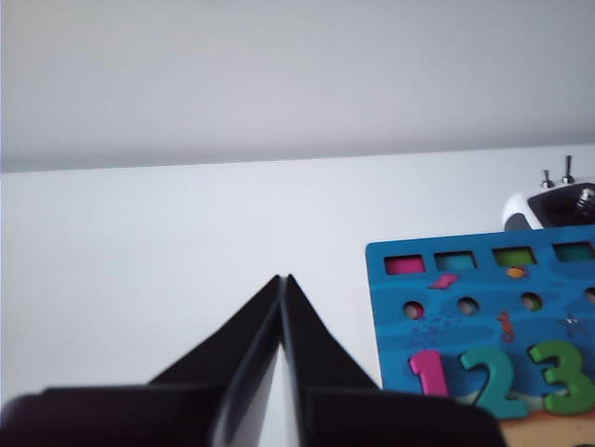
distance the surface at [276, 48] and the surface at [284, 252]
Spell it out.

Twenty-two centimetres.

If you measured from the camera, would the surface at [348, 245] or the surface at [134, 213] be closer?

The surface at [348, 245].

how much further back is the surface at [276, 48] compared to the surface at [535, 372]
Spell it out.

Twenty-three centimetres.

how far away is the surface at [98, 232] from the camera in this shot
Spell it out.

Forty-six centimetres.

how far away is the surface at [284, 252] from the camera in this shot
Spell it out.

Forty centimetres.

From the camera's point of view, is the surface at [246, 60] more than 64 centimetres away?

No.

